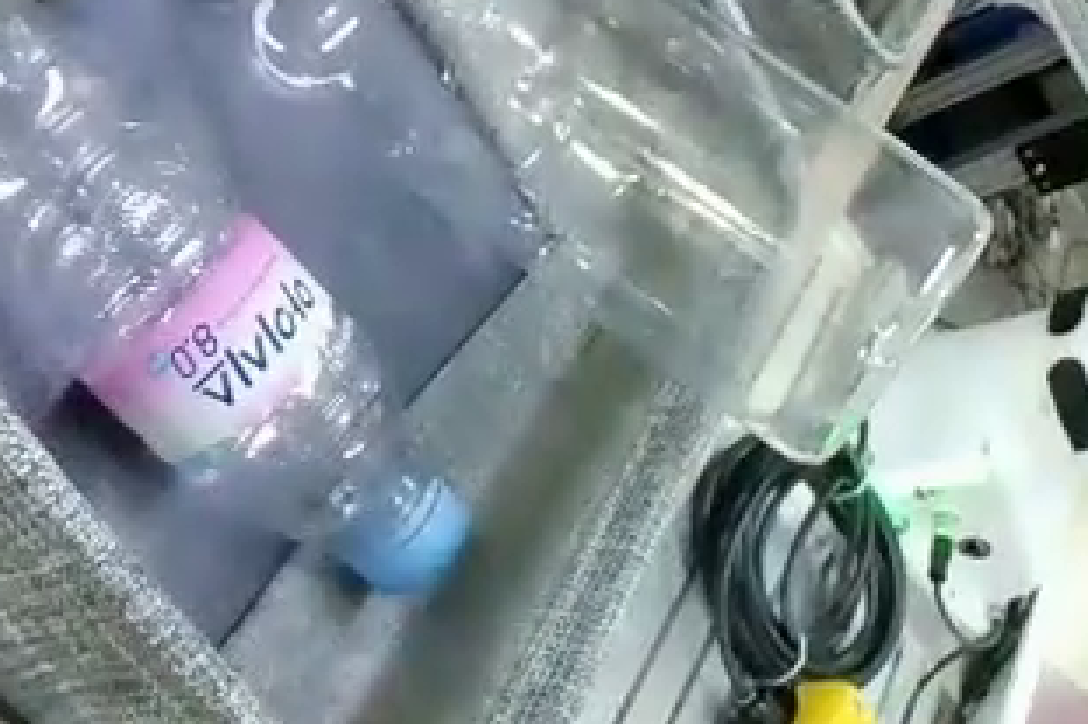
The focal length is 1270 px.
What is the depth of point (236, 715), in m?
0.191
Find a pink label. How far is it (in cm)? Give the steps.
Location: (204, 375)
Edge pixels: (139, 432), (303, 268)
Apparent span = √((303 - 139)² + (432 - 268)²) = 232 px
Real span ≈ 5.2 cm
Depth = focal length × real span / apparent span = 1270 × 5.2 / 232 = 28.5 cm
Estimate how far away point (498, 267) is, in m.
0.394
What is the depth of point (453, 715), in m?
0.277
